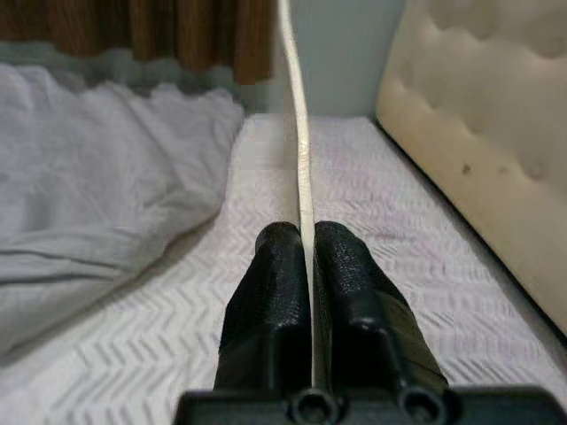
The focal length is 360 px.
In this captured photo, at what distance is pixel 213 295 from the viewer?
0.47 metres

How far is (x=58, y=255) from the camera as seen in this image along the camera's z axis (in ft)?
1.32

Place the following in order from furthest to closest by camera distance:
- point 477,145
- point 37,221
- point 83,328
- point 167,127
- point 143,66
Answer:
point 143,66, point 167,127, point 477,145, point 37,221, point 83,328

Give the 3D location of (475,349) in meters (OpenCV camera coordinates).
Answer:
(0.239, 0.174, 0.445)

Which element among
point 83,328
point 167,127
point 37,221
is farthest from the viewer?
point 167,127

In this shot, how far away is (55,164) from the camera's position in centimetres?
65.3

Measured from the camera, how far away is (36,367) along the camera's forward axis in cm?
36.2

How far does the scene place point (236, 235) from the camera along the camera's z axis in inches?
23.13

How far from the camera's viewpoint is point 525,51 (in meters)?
0.56

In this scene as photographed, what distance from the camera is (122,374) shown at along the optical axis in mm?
370

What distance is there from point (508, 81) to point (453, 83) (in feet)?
0.49

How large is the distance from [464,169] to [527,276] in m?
0.24

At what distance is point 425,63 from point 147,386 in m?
0.84

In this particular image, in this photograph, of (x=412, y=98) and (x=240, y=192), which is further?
(x=412, y=98)

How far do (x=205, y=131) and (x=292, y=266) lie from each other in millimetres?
800

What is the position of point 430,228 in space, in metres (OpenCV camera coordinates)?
(0.272, 0.036, 0.663)

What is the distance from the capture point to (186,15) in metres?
0.86

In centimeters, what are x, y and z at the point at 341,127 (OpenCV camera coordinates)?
(17.2, -24.2, 105.6)

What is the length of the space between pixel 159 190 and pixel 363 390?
546 millimetres

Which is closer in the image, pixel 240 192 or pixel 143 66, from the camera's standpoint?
pixel 240 192

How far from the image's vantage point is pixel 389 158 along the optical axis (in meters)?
0.92

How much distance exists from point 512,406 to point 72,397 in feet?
1.34
